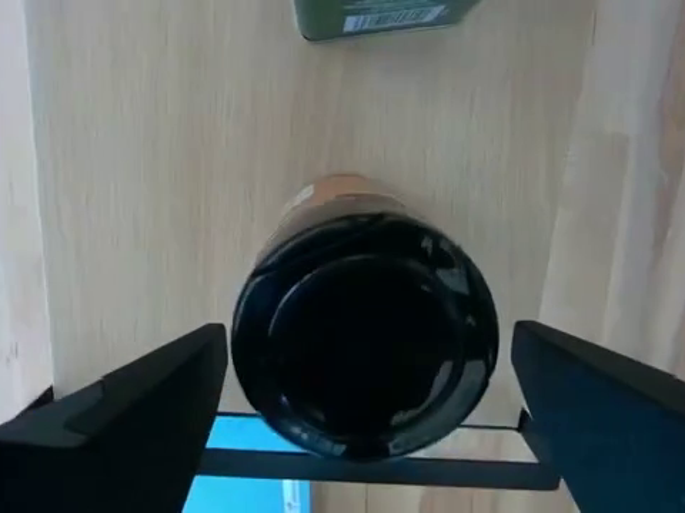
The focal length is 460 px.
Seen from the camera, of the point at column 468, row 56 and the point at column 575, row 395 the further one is the point at column 468, row 56.
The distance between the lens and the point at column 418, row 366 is 8.8 centimeters.
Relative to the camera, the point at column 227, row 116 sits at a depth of 16.4 centimeters.
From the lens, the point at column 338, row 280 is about 8.5 centimeters away.
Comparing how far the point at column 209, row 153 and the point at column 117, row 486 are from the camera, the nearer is the point at column 117, row 486.
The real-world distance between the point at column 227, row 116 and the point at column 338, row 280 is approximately 10.5 centimeters.
